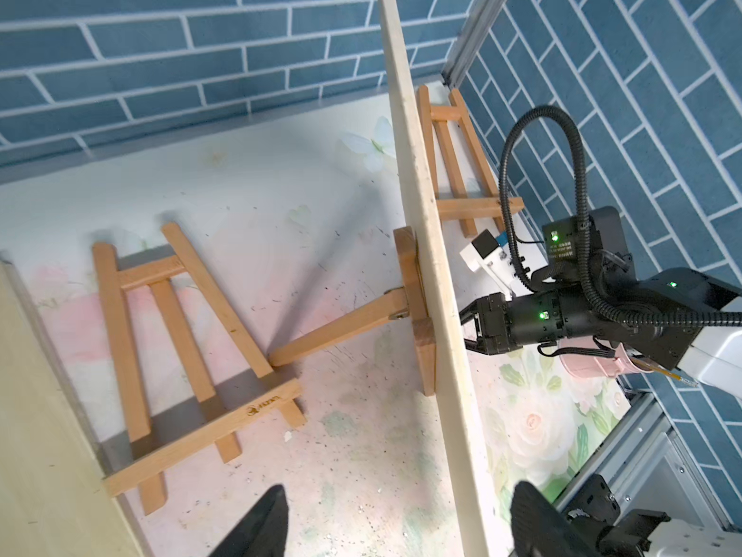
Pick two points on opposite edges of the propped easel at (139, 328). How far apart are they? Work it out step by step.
True span ≈ 24.1 cm
Endpoints: (92, 246), (207, 445)
Span in the image = √((207 − 92)² + (445 − 246)²) = 230 px
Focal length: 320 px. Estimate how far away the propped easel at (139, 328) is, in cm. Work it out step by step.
Distance = focal length × true span ÷ span in the image = 320 × 24.1 ÷ 230 = 33.5 cm
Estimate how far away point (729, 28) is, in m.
0.381
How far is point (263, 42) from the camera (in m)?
0.416
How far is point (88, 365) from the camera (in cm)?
35.0
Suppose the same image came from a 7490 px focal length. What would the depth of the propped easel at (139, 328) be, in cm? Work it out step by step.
Distance = focal length × true span ÷ span in the image = 7490 × 24.1 ÷ 230 = 784.8 cm
